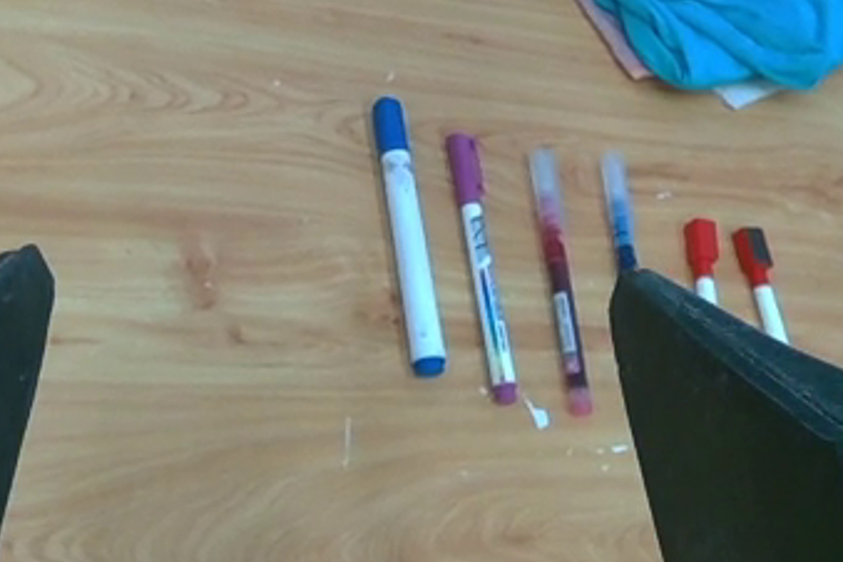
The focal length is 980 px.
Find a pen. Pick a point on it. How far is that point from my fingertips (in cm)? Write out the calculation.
Where the fingertips would meet: pixel (326, 279), depth ~ 14.9 cm
Pen: pixel (461, 147), depth ~ 50.2 cm
Ahead = object depth - fingertip depth = 50.2 - 14.9 = 35.3 cm
Right of the fingertips ~ 6.8 cm
Down from the fingertips ~ -2.4 cm
Total distance = sqrt(ahead**2 + right**2 + down**2) = sqrt(35.3**2 + 6.8**2 + (-2.4)**2) = 36.0 cm
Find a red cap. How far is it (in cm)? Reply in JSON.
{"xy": [700, 230], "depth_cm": 51.5}
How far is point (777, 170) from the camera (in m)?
0.570
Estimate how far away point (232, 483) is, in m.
0.394
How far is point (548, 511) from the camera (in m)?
0.426
